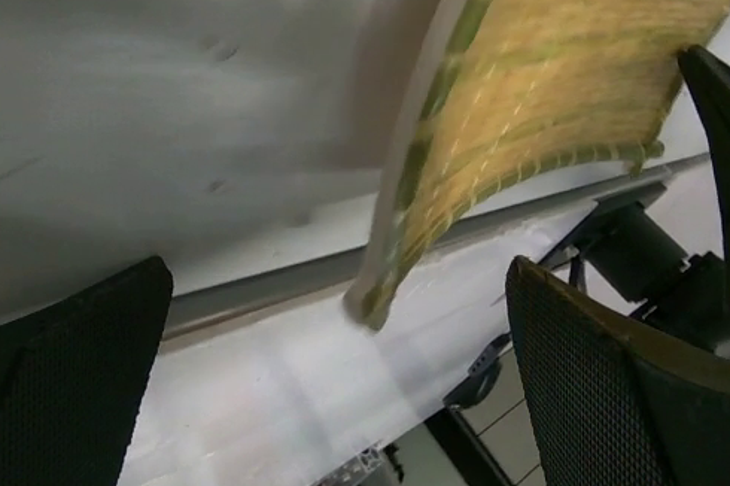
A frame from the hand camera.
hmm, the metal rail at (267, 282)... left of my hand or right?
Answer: left
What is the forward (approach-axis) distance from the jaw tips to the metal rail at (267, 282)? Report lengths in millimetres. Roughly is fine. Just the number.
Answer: 17
